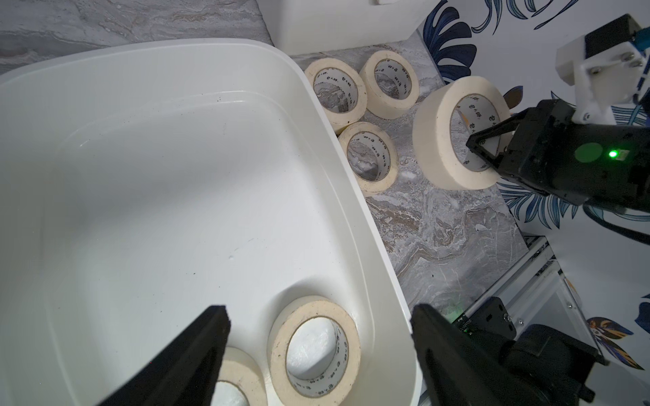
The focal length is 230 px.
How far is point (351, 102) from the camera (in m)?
0.404
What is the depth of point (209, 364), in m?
0.082
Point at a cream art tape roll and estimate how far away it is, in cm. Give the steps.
Position in the image: (326, 389)
Endpoints: (267, 350), (360, 350)
Apparent size = 360 − 267 = 93 px
Physical size ≈ 11.5 cm
Depth = focal length × physical size / apparent size = 230 × 11.5 / 93 = 28.4 cm
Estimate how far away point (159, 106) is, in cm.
30.3
